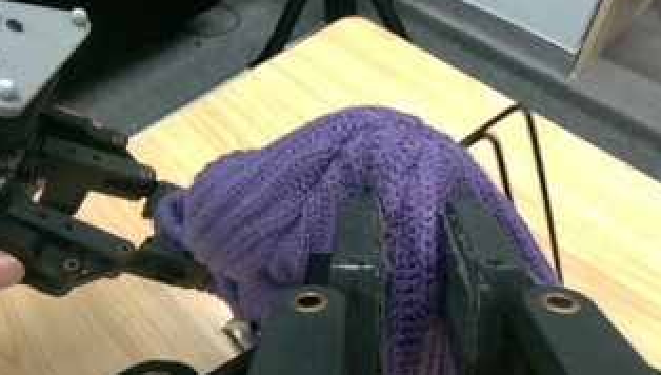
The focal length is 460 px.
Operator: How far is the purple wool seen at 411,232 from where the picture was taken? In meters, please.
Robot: About 0.096 meters.
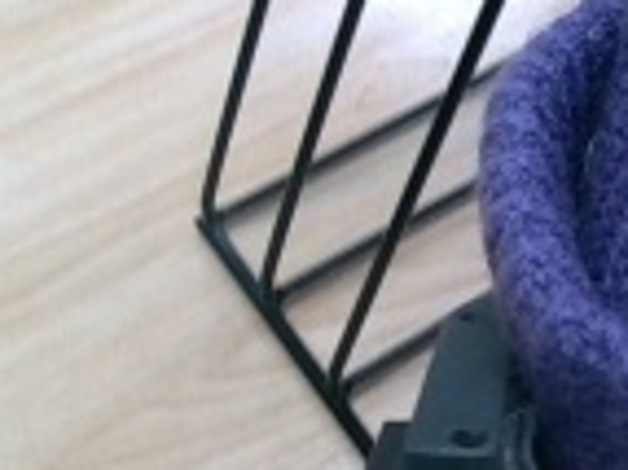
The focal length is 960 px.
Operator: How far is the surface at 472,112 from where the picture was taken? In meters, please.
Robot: About 0.280 meters.
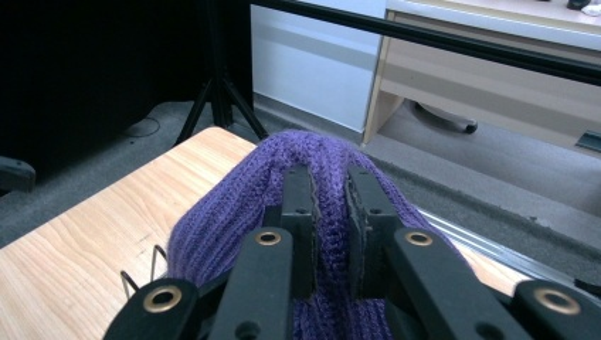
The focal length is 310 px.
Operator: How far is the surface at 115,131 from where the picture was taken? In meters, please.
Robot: About 1.596 meters.
